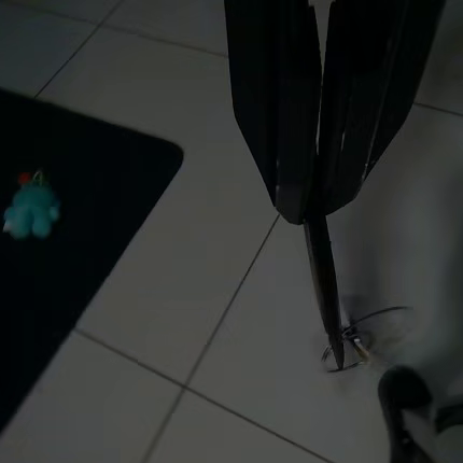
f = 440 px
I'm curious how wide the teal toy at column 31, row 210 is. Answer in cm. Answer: roughly 9.2 cm
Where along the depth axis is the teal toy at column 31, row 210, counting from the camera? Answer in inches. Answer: roughly 30.6 in
